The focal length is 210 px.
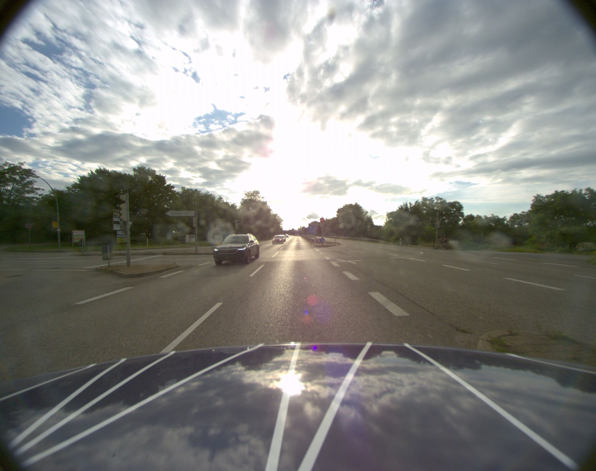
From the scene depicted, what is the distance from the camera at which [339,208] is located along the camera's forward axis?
7636 cm

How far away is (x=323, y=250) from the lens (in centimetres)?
1985

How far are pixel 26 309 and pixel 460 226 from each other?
62.1 m

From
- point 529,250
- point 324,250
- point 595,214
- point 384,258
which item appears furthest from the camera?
point 595,214

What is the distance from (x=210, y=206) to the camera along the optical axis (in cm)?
6970

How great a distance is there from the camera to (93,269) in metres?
11.5

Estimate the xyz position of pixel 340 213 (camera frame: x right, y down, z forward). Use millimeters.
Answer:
(15071, -8545, 75430)

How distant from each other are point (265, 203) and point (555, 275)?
66621mm

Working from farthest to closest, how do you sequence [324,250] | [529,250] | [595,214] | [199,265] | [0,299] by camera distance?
[595,214] > [529,250] > [324,250] > [199,265] > [0,299]

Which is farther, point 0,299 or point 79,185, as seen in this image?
point 79,185

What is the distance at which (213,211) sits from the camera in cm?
6436

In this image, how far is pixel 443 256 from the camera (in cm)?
1620

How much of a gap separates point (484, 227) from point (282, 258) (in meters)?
80.2

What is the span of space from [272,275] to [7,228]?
49163 millimetres

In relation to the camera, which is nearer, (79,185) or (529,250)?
(529,250)

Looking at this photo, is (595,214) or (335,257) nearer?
(335,257)

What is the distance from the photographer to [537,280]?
24.7ft

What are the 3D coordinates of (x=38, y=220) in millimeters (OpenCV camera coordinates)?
(-43948, -2885, 35333)

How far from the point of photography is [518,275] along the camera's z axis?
8.47 meters

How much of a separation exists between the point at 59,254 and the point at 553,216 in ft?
260

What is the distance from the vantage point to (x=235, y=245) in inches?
455

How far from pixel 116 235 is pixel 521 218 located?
11647cm

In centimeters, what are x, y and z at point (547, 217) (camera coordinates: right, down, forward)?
(5231, -432, 4408)
